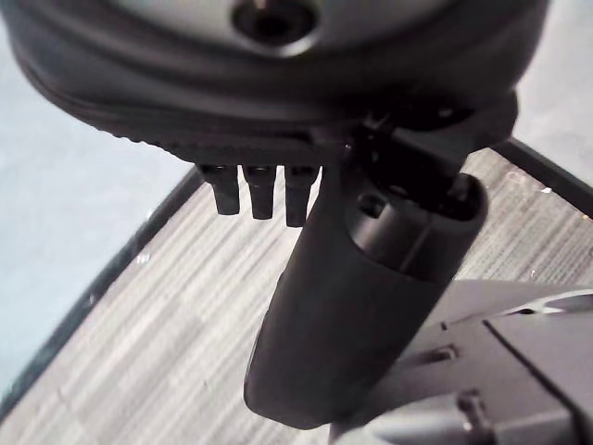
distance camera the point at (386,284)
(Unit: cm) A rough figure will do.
6cm.
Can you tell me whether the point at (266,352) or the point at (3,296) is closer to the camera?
The point at (266,352).
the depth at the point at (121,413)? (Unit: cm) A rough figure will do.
64cm.
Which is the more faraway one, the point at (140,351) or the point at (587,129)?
The point at (140,351).
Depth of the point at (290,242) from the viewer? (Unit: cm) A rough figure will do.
64cm.
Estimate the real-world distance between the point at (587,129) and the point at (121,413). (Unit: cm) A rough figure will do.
106cm.
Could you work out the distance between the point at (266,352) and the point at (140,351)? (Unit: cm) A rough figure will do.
71cm.
